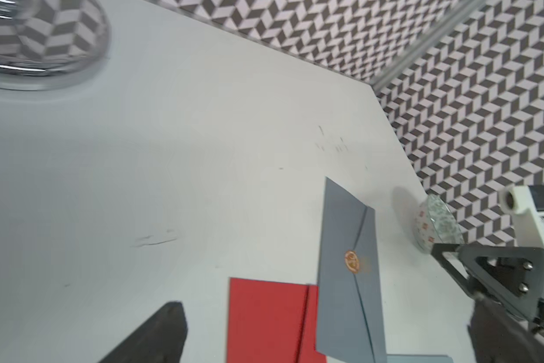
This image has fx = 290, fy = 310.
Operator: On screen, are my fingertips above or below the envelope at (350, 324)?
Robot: Above
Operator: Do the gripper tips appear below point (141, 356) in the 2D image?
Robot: No
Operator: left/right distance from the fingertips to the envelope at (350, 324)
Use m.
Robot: right: 0.044
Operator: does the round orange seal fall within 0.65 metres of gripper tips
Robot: Yes
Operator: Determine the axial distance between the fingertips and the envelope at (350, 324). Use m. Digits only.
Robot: 0.158
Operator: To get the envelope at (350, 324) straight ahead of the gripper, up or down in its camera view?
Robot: down
